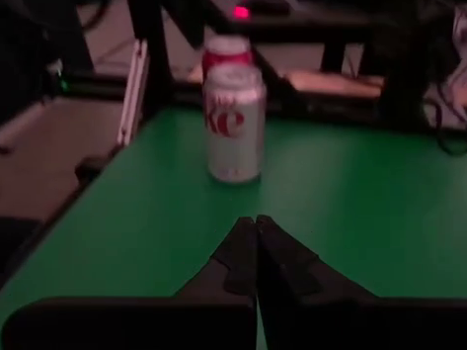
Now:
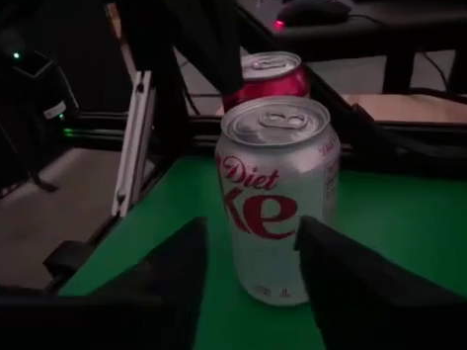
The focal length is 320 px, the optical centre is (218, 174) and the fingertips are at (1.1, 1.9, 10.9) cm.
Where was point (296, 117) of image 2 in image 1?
[245, 74]
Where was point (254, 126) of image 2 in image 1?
[224, 76]
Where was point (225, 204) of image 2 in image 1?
[207, 119]
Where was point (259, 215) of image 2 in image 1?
[225, 123]
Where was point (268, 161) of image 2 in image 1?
[231, 94]
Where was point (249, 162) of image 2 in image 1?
[221, 93]
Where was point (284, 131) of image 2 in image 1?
[239, 80]
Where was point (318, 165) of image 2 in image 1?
[255, 98]
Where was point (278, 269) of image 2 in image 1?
[233, 156]
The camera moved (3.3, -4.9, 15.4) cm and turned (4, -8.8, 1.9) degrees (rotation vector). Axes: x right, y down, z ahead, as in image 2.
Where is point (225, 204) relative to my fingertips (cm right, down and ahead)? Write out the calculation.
Same point in image 1: (207, 119)
Lens distortion: small
With the camera's turn undone = (207, 119) rotated by (-4, 8.8, -1.9) degrees = (255, 141)
Disparity in y = 141 − 204 = -63 px
Pixels from centre = 141 − 174 = -33 px
Depth = (focal length × move down − pixels from centre × move ahead) ÷ disparity = (320 × (-4.9) − (-33) × 15.4) ÷ (-63) = (-1568 − (-508.2)) ÷ (-63) = -1059.8 ÷ (-63) = 16.8 cm
Right of the camera = (x − centre x) × depth ÷ focal length = (225 − 218) × 16.8 ÷ 320 = 0.4 cm
Down from the camera = (y − centre y) × depth ÷ focal length = (204 − 174) × 16.8 ÷ 320 = 1.6 cm
Offset = (right, down, depth) − fingertips = (0.4, 1.6, 16.8) − (1.1, 1.9, 10.9) = (-0.7, -0.3, 5.9) cm
Between the fingers? no
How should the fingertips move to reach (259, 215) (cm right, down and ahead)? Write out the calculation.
Same point in image 1: (225, 123)
Lens distortion: small
With the camera's turn undone = (225, 123) rotated by (-4, 8.8, -1.9) degrees = (273, 144)
Disparity in y = 144 − 215 = -71 px
Pixels from centre = 144 − 174 = -30 px
Depth = (focal length × move down − pixels from centre × move ahead) ÷ disparity = (320 × (-4.9) − (-30) × 15.4) ÷ (-71) = (-1568 − (-462)) ÷ (-71) = -1106 ÷ (-71) = 15.6 cm
Right of the camera = (x − centre x) × depth ÷ focal length = (259 − 218) × 15.6 ÷ 320 = 2.0 cm
Down from the camera = (y − centre y) × depth ÷ focal length = (215 − 174) × 15.6 ÷ 320 = 2.0 cm
Offset = (right, down, depth) − fingertips = (2.0, 2.0, 15.6) − (1.1, 1.9, 10.9) = (0.9, 0.1, 4.7) cm
Between the fingers? no
